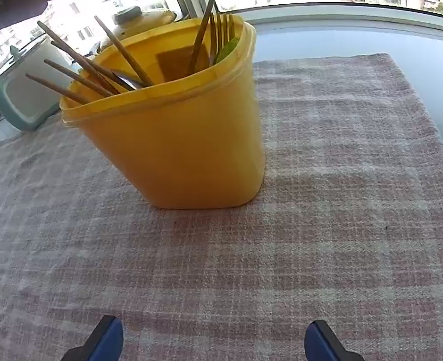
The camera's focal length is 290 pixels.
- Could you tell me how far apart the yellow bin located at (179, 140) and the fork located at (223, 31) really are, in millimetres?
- approximately 107 mm
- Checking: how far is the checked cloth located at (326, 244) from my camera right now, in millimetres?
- approximately 220 mm
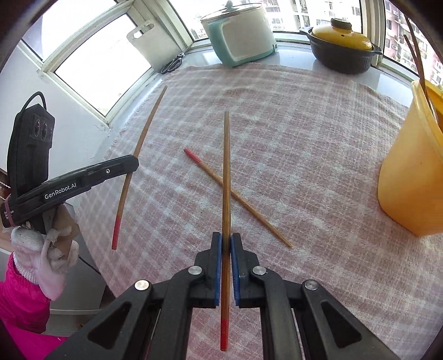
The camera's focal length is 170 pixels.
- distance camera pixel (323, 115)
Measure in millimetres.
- approximately 211 mm
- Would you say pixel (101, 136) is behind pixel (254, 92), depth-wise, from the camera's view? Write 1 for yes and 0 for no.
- 1
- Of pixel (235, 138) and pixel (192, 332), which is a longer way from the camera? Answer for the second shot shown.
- pixel (235, 138)
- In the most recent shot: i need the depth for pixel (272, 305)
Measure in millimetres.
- approximately 54 mm
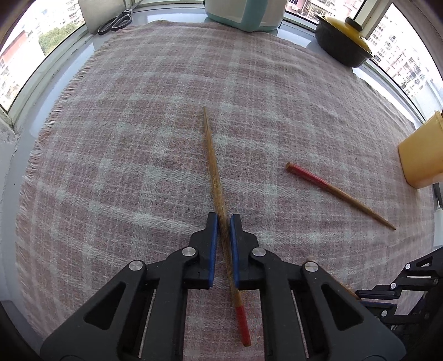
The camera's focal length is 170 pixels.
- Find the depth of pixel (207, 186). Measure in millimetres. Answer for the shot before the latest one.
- approximately 238 mm
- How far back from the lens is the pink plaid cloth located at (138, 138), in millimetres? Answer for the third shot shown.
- approximately 139 mm
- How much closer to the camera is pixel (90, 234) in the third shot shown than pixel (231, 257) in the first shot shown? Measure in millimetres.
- 127 mm
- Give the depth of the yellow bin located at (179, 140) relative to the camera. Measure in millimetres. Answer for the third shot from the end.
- approximately 192 mm
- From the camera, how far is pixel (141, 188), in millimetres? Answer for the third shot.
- approximately 126 mm
